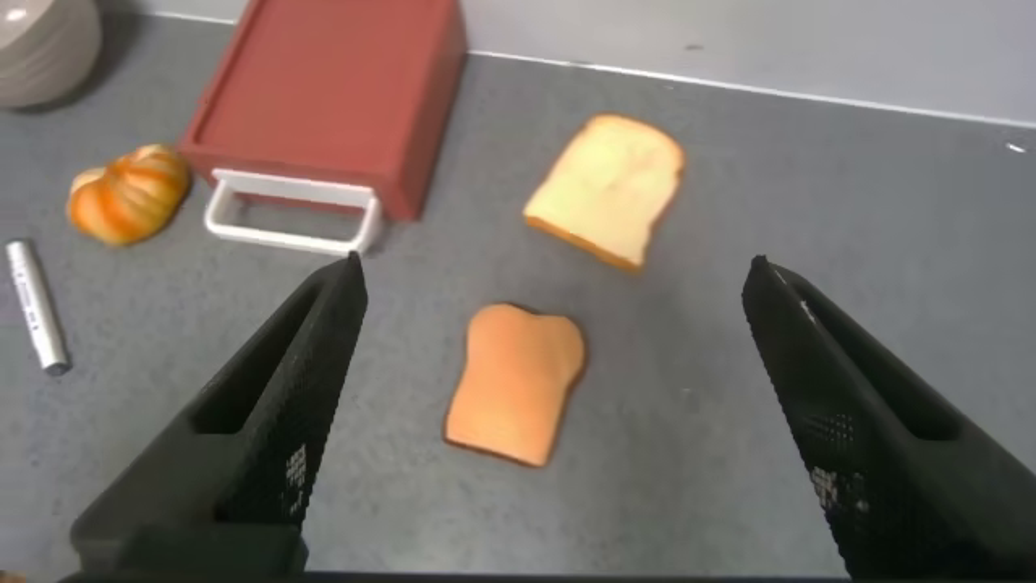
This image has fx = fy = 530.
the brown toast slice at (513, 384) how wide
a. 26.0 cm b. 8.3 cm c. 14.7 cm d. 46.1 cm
b. 8.3 cm
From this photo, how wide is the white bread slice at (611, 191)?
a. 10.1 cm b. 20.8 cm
a. 10.1 cm
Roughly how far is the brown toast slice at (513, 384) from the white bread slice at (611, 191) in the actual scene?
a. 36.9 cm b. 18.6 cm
b. 18.6 cm
